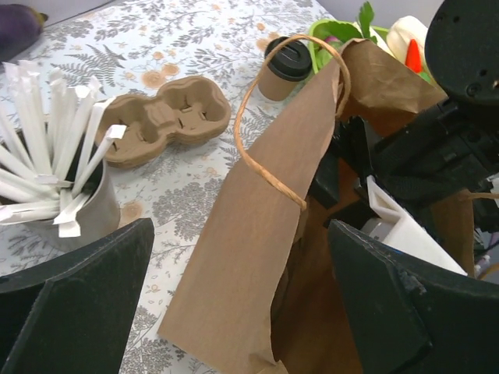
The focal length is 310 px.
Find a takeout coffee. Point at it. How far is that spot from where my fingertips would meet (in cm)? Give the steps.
Where the fingertips would meet: at (240, 226), depth: about 14.9 cm
Takeout coffee: at (290, 66), depth: about 51.0 cm
Ahead = object depth - fingertip depth = 51.0 - 14.9 = 36.1 cm
Right of the fingertips: about 8.0 cm
Down from the fingertips: about -22.4 cm
Distance = sqrt(ahead^2 + right^2 + down^2) = sqrt(36.1^2 + 8.0^2 + (-22.4)^2) = 43.2 cm
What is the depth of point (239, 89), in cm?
59.6
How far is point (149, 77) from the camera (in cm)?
54.9
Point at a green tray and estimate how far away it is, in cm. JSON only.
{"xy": [317, 27], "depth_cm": 61.1}
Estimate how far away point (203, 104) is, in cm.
51.8
